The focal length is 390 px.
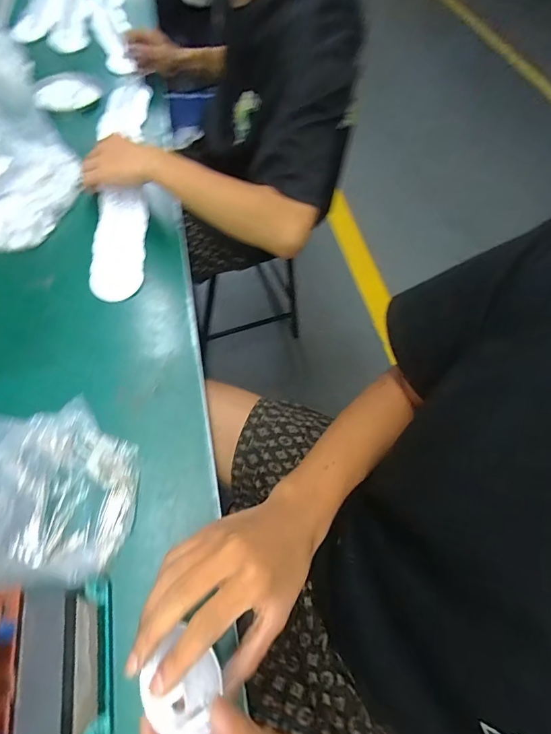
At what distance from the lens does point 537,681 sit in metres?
0.231

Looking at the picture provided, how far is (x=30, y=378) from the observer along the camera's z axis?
405mm

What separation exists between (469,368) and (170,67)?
0.845m

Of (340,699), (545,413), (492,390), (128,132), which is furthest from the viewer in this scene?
(128,132)

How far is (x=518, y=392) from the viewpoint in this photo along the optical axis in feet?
0.888

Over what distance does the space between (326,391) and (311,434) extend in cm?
90.7

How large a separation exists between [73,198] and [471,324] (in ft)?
1.811

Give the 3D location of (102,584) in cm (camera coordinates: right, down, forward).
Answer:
(-15.3, 18.7, 33.0)

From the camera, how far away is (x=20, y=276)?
46.7cm

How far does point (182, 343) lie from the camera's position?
467 millimetres

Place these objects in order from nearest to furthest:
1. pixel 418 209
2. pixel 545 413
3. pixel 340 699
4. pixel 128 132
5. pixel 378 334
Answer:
1. pixel 545 413
2. pixel 340 699
3. pixel 128 132
4. pixel 418 209
5. pixel 378 334

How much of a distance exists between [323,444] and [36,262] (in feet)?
1.451

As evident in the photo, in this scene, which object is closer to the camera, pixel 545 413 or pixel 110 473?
pixel 545 413

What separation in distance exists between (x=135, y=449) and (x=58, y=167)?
17.98 inches

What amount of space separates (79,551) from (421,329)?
1.225ft

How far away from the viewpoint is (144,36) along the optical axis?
68.3 cm

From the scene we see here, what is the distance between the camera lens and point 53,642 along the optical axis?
0.901 feet

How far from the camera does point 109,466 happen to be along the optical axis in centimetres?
36.8

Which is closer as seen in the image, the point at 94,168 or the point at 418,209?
the point at 94,168

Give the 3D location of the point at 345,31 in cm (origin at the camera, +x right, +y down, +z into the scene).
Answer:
(8.5, -43.0, 48.1)

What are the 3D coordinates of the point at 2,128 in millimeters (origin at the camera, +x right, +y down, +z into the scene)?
(-394, -343, 484)

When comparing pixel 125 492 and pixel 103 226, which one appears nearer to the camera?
pixel 125 492

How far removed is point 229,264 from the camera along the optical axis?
2.907ft
